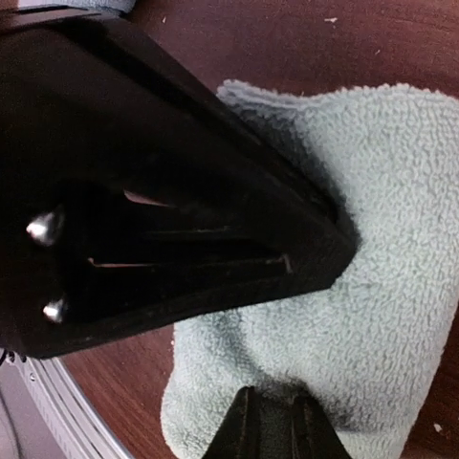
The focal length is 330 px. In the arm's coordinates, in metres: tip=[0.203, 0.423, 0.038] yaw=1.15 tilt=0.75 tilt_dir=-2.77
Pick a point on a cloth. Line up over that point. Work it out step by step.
Cloth: pixel (394, 152)
Going straight down, the gripper lands at: (311, 377)
Offset right in the image ~ 0.038 m
Offset up in the image ~ 0.071 m
Image right, in the arm's axes = (cos(yaw), sin(yaw)) = (cos(1.15), sin(1.15)) = (0.408, 0.913)
Image up, in the arm's axes = (-sin(yaw), cos(yaw)) = (-0.913, 0.408)
Move = offset right * image right + offset up * image up = 0.038 * (0.408, 0.913) + 0.071 * (-0.913, 0.408) = (-0.049, 0.064) m
Goal = tip + move = (0.203, 0.423) + (-0.049, 0.064) = (0.154, 0.487) m
Distance to move = sqrt((-0.049)**2 + 0.064**2) = 0.081 m
Lined up before the move (within 0.02 m)? 0.081 >= 0.02, so no
